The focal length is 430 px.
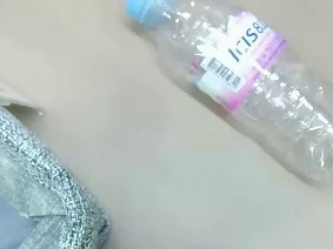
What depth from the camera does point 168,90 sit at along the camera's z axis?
281mm

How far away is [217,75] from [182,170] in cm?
6.3

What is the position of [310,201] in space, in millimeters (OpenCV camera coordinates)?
(96, 50, 271)

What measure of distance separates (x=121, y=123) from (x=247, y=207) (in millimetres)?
96

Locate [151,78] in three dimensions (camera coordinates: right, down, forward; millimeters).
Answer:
(-10, -31, 282)

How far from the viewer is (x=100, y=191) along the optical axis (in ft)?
0.842

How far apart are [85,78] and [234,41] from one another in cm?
9.8

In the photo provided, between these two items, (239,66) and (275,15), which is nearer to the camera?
(239,66)

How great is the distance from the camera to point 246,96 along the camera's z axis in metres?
0.260

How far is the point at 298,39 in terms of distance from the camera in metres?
0.305

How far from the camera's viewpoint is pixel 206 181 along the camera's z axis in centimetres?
26.6

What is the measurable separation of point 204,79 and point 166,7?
52 mm

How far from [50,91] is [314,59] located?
0.189 m

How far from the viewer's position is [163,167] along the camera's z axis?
0.265 meters

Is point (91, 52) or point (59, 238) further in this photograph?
point (91, 52)

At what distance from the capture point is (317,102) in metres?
0.263

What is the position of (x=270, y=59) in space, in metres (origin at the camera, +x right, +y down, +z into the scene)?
(0.062, -0.041, 0.254)

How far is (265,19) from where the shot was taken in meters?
0.306

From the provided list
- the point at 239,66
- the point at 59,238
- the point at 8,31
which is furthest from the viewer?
the point at 8,31

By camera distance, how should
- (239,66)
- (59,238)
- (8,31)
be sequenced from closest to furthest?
1. (59,238)
2. (239,66)
3. (8,31)

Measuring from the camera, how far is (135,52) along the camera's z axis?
286mm

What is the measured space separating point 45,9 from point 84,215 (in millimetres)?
185

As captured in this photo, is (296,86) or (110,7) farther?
(110,7)
